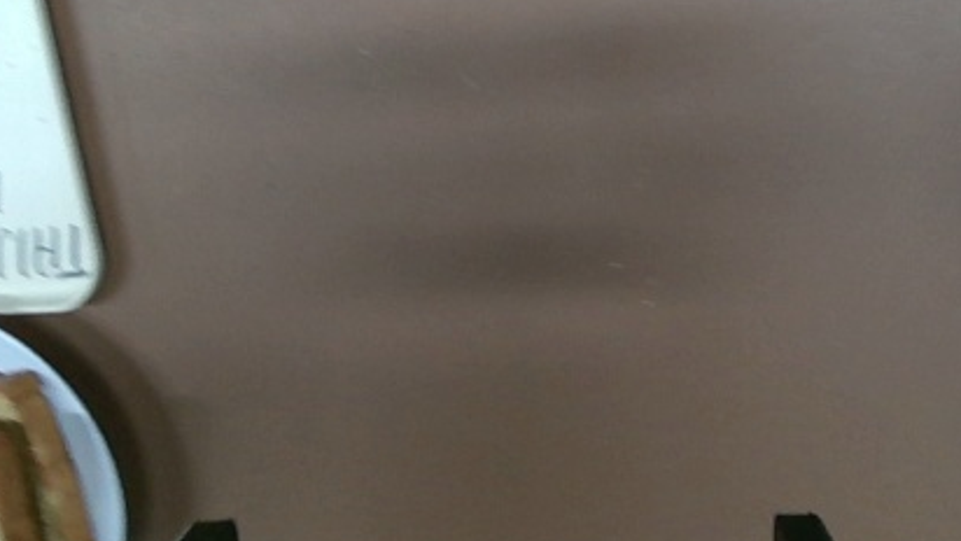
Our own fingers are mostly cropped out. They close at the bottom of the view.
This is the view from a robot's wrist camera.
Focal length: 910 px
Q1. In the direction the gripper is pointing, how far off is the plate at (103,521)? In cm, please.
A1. 32.9 cm

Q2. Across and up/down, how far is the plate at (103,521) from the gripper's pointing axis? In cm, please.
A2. 25.0 cm left / 16.0 cm down

